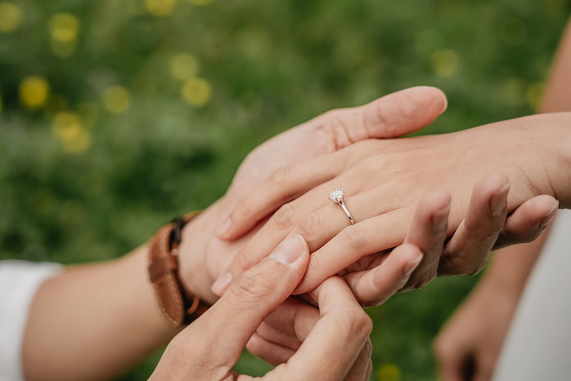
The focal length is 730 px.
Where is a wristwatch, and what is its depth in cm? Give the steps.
Location: (169, 276)
Endpoints: (164, 226), (179, 326)
Size in pixels = √((179 - 164)² + (326 - 226)²) = 101 px
Physical size ≈ 5.7 cm
Distance = focal length · physical size / size in pixels = 730 · 5.7 / 101 = 41.2 cm
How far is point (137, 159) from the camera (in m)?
0.564
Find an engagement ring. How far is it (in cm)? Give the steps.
Location: (340, 201)
Endpoints: (333, 191), (354, 223)
Size in pixels = √((354 - 333)² + (223 - 191)²) = 38 px
Physical size ≈ 1.9 cm
Distance = focal length · physical size / size in pixels = 730 · 1.9 / 38 = 36.5 cm
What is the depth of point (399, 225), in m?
0.333
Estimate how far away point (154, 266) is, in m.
0.411
